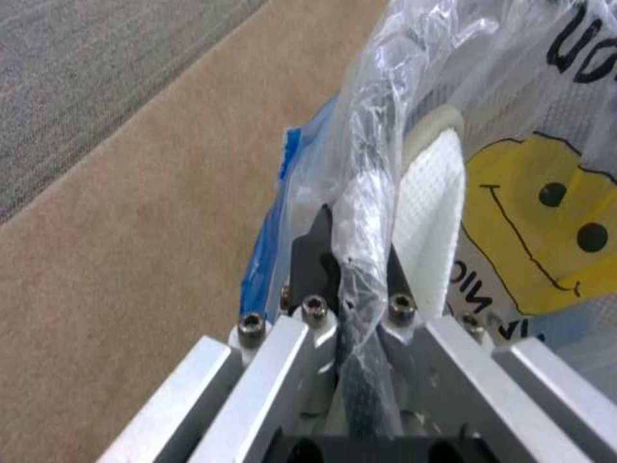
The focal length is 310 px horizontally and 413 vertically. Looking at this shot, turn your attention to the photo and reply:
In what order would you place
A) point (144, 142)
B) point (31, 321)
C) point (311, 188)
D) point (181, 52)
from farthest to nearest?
point (181, 52) > point (144, 142) > point (31, 321) > point (311, 188)

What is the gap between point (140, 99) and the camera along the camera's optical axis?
0.519m

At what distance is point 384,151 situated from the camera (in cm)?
11.3

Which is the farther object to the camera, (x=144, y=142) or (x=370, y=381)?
(x=144, y=142)

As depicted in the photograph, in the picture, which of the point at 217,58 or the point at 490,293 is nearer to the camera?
the point at 490,293

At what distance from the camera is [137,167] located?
462mm

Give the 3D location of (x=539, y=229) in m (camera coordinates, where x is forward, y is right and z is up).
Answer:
(0.200, 0.150, 0.003)

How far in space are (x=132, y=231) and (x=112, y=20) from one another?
1.178ft

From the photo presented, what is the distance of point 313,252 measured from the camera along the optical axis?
11.6 cm

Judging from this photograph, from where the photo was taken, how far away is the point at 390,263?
0.112m

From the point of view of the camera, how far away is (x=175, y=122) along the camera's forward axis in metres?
0.514

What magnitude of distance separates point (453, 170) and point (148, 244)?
0.390 meters

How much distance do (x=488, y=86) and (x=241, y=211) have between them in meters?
0.366

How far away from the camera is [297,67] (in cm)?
64.7

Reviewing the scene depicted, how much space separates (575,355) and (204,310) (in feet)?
1.186

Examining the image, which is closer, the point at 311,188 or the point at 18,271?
the point at 311,188

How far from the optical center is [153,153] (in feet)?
1.571

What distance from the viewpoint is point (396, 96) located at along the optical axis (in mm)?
119

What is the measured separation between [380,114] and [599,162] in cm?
14.2

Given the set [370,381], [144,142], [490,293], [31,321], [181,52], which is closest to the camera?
[370,381]

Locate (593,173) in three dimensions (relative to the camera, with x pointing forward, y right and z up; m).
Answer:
(0.172, 0.159, 0.026)

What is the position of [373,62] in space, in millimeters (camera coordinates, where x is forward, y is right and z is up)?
(125, 26, 52)

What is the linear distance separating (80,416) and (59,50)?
1.503 ft
